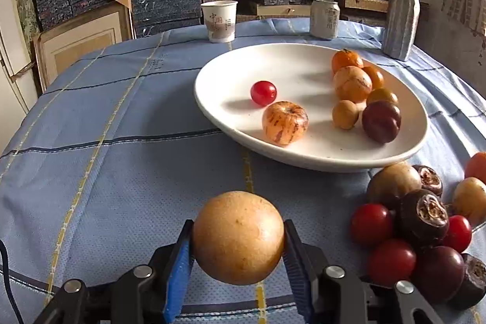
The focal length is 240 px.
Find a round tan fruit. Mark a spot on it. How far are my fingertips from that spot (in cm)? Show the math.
Where the fingertips would meet: pixel (237, 230), depth ≈ 13.1 cm
Round tan fruit: pixel (238, 242), depth ≈ 9.6 cm
Forward = object depth − fingertip depth = 9.6 − 13.1 = -3.5 cm
Right of the fingertips ≈ 0.0 cm
Down from the fingertips ≈ -0.4 cm
Total distance = √(forward² + right² + down²) = √((-3.5)² + 0.0² + (-0.4)²) = 3.5 cm
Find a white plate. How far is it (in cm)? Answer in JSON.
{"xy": [320, 160], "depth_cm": 15.0}
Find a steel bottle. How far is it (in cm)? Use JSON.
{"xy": [402, 23], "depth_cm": 34.3}
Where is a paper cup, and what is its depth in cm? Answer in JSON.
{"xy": [219, 21], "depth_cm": 40.5}
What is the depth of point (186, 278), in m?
0.094
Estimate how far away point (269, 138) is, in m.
0.197
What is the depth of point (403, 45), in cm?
37.0
